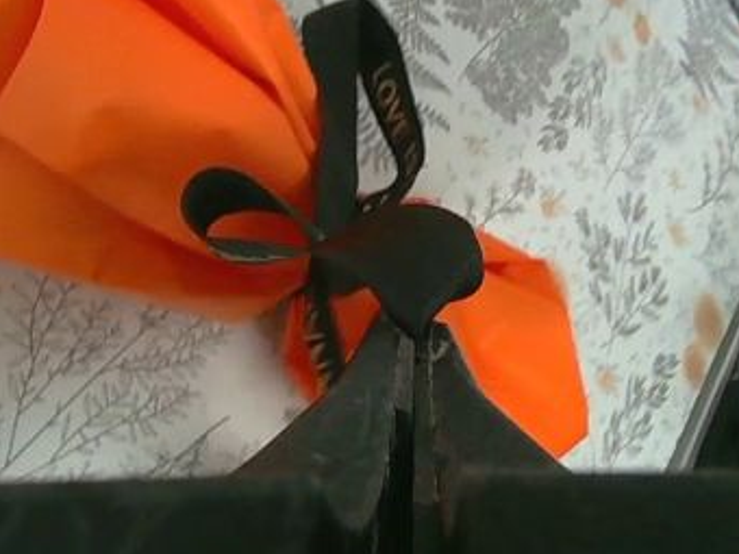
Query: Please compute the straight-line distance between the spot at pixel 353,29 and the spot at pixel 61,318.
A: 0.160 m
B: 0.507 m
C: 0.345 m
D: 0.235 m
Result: A
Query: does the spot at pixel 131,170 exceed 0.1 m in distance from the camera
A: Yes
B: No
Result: A
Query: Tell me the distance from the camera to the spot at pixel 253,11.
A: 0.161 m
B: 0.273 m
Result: B
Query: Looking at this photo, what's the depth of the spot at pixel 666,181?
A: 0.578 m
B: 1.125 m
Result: A
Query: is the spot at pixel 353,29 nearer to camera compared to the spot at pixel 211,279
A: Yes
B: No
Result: B
